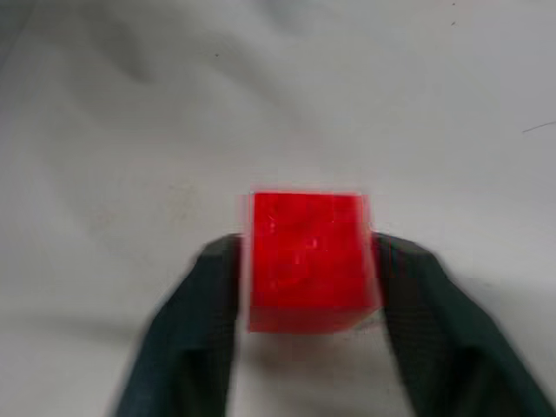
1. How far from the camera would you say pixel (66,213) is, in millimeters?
128mm.
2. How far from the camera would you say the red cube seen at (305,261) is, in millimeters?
91mm.
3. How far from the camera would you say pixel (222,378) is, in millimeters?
77mm.
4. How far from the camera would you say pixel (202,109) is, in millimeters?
149mm.
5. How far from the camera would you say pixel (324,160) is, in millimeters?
136mm.
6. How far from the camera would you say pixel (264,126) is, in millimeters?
144mm.
